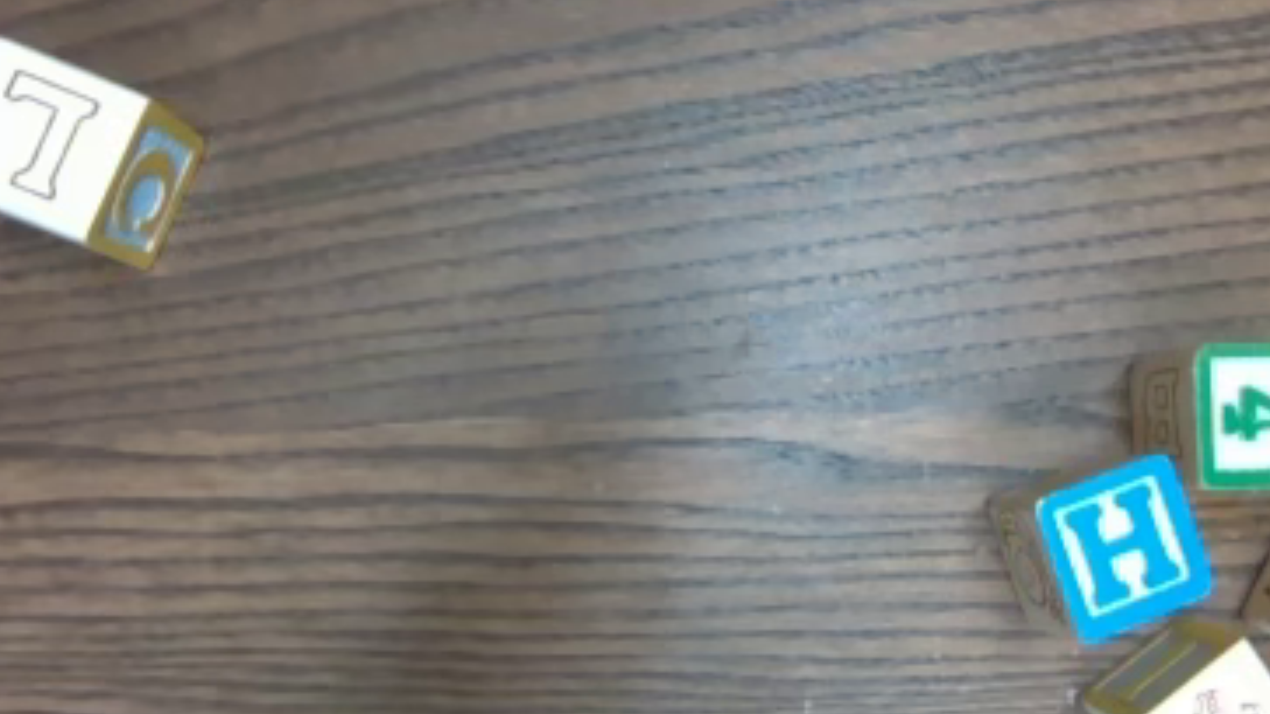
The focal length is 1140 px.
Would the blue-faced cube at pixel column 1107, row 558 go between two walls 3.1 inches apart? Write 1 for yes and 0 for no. 1
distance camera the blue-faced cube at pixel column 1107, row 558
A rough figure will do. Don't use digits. Nine inches
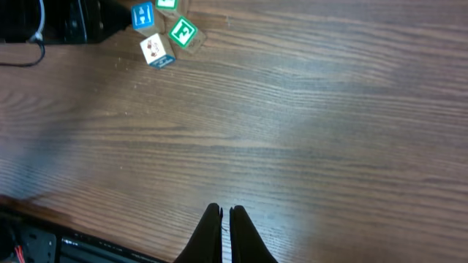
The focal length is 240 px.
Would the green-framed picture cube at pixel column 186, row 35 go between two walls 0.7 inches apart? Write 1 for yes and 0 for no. 0
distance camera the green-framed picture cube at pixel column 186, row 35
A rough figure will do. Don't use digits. Eleven inches
